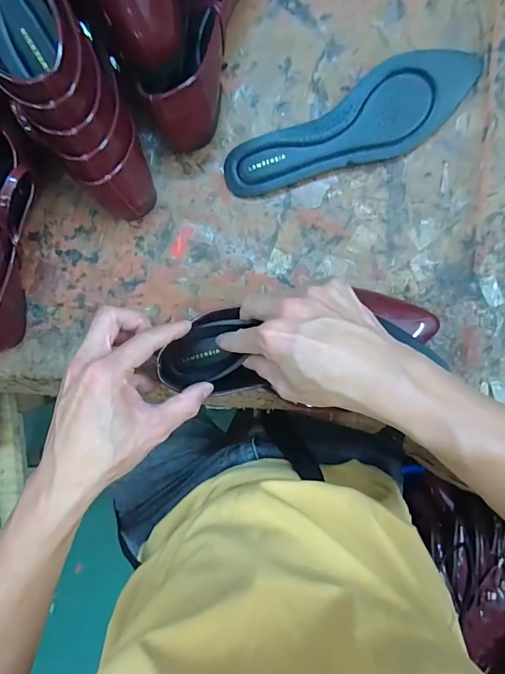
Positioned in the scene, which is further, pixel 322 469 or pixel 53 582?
pixel 322 469

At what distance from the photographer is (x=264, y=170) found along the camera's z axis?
40.1 cm

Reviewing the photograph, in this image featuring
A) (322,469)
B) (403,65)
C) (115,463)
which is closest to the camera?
(115,463)

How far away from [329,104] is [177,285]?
23.7cm

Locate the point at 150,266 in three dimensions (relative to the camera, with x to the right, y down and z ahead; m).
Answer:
(-0.106, -0.073, 0.419)

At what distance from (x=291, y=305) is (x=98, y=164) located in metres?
0.216

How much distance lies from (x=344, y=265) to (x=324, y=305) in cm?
12.7

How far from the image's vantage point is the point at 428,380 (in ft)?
0.886

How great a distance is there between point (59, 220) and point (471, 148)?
1.381 feet

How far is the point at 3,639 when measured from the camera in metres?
0.269

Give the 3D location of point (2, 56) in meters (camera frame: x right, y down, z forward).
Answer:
(-0.196, -0.220, 0.315)

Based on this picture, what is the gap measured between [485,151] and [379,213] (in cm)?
11.0

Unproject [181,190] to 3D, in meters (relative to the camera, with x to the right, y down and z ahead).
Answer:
(-0.074, -0.151, 0.416)

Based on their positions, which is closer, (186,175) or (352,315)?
(352,315)

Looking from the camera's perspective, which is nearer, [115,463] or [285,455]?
[115,463]

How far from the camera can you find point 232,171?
0.407m

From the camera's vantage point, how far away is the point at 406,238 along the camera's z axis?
0.396m

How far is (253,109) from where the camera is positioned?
411 mm

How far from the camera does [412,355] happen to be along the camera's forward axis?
11.10 inches

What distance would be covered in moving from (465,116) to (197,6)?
281mm

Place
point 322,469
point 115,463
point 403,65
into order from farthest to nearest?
point 322,469
point 403,65
point 115,463

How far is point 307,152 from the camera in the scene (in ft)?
1.298

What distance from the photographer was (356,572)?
313mm
